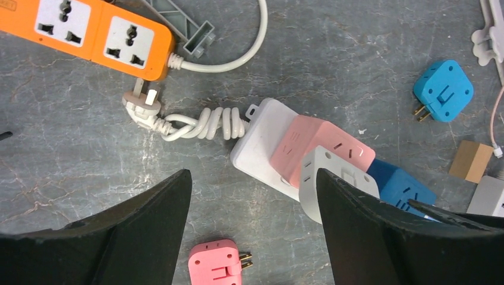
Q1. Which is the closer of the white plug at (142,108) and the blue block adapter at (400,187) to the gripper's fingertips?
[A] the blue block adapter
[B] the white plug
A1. B

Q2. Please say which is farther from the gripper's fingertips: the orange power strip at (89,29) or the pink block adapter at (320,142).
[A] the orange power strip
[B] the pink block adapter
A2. A

